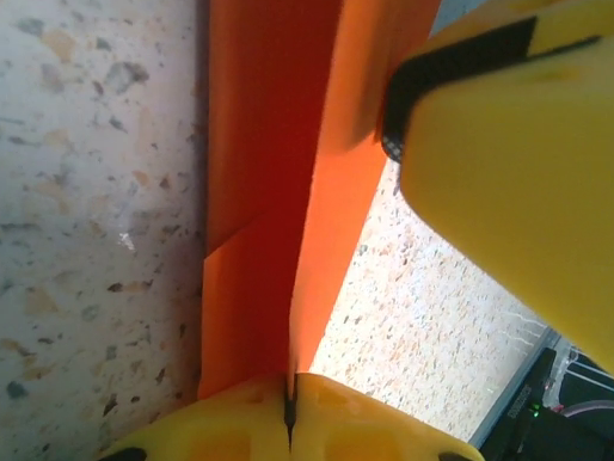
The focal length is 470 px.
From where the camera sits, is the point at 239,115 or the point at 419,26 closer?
the point at 239,115

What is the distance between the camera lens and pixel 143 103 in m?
0.06

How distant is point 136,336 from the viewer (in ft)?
0.23

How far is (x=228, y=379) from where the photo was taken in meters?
0.08

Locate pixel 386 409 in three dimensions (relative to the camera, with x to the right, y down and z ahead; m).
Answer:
(0.013, 0.029, 0.075)

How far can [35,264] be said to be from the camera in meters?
0.06

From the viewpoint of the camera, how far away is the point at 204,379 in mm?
80

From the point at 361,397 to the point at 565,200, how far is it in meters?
0.05

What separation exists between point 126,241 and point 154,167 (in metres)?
0.01

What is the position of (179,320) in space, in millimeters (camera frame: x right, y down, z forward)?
(-21, 15, 76)

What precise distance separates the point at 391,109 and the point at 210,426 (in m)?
0.06

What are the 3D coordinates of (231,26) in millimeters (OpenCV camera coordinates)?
(-10, -28, 63)

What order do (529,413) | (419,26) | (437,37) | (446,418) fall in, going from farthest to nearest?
(529,413)
(446,418)
(419,26)
(437,37)

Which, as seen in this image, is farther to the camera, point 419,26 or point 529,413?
point 529,413

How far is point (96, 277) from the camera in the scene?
62 millimetres

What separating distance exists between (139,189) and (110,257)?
0.01 meters

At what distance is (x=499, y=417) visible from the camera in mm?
367

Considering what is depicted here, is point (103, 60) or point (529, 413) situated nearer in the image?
point (103, 60)

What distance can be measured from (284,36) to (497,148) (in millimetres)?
34

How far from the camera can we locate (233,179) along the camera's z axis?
0.07 metres

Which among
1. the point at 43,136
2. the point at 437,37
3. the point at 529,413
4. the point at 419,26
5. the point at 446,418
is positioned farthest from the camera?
the point at 529,413

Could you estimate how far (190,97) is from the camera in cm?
6.5
